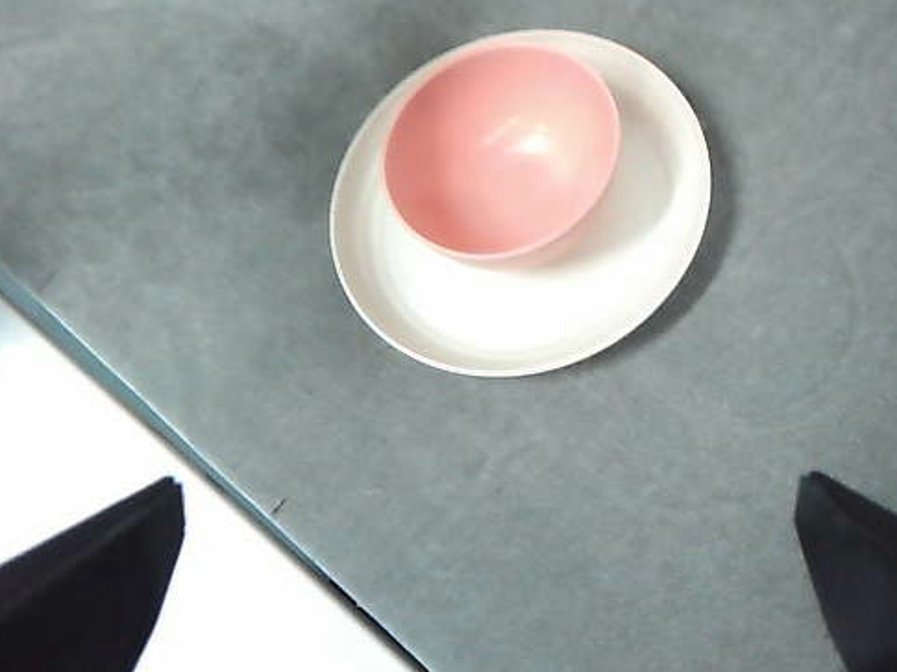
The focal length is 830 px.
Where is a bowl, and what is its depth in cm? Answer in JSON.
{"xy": [502, 150], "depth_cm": 46.1}
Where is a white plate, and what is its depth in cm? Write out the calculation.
Location: (539, 313)
Endpoints: (331, 202), (707, 202)
Apparent size = 707 - 331 = 376 px
Real size ≈ 20.7 cm
Distance from the camera = focal length · real size / apparent size = 830 · 20.7 / 376 = 45.7 cm
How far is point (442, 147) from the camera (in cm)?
45.4
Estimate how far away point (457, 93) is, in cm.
44.9
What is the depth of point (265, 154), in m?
0.519
